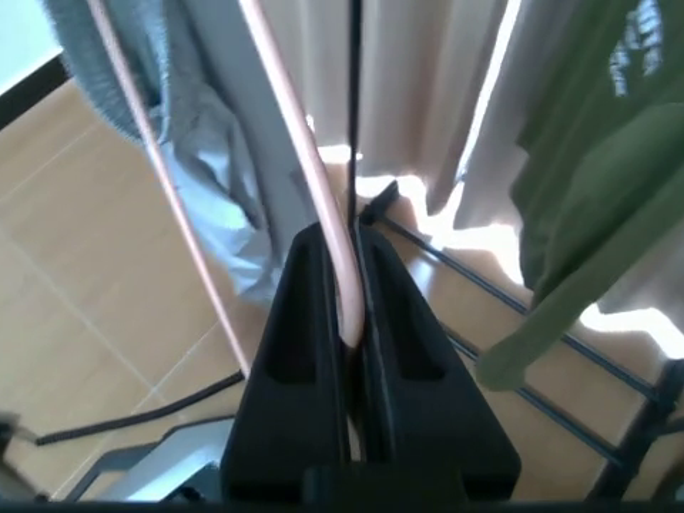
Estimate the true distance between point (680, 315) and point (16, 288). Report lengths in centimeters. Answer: About 153.5 cm
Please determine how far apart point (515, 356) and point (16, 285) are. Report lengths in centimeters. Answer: About 119.7 cm
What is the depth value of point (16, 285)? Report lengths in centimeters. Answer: About 113.9 cm
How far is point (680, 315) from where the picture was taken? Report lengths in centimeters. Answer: About 98.6 cm
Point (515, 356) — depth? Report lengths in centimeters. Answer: About 58.1 cm
